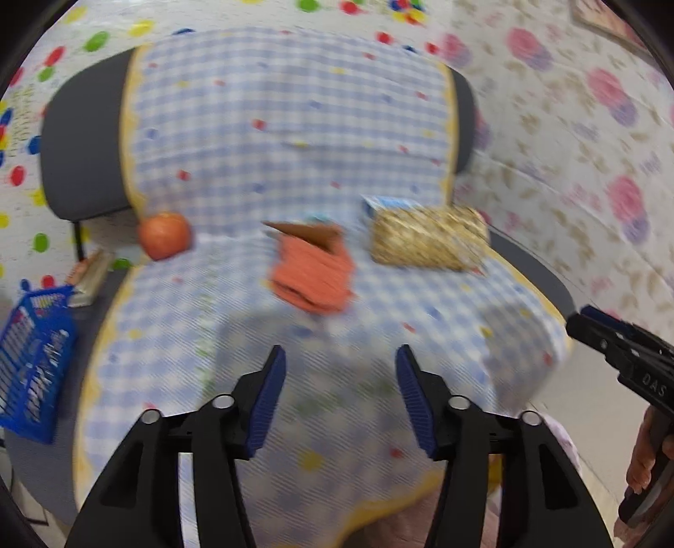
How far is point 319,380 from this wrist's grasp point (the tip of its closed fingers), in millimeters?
53

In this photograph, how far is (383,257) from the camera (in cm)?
30.8

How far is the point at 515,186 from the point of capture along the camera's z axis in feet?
1.787

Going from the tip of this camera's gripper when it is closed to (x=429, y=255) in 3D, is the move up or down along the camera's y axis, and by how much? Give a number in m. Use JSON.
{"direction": "up", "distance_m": 0.073}

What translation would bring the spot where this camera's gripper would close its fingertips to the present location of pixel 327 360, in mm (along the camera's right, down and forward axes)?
(-8, 18, 52)

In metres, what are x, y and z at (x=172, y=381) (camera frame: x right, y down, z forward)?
(-0.134, 0.076, 0.168)

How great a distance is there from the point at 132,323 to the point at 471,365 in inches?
13.44

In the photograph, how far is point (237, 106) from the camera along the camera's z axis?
0.273 metres

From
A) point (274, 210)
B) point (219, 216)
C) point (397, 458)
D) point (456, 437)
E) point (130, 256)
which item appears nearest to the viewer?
point (456, 437)

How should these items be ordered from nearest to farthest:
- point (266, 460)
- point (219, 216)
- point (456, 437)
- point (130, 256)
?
point (456, 437), point (266, 460), point (219, 216), point (130, 256)

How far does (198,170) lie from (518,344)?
46.3cm

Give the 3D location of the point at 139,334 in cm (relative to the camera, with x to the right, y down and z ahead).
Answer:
(-20.1, 4.8, 20.1)

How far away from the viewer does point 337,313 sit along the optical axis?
0.237 m

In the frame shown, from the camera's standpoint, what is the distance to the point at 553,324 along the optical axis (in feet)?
0.850

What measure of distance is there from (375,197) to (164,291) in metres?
0.357

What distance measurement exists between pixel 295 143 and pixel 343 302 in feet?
0.858

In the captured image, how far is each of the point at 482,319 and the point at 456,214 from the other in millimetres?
131

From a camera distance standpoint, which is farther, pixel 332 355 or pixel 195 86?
pixel 195 86

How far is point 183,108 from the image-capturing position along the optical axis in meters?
0.243

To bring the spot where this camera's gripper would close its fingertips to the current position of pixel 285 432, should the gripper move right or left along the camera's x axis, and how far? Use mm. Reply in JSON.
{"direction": "left", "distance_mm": 34}

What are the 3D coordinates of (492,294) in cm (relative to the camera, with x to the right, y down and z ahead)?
(20.2, 0.9, 30.1)

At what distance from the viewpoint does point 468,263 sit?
30.8 cm

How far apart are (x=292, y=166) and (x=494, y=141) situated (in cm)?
57.7

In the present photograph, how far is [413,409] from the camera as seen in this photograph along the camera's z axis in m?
0.086

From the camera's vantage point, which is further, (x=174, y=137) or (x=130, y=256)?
(x=130, y=256)

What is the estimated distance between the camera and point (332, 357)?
0.186 metres

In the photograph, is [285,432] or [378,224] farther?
[378,224]
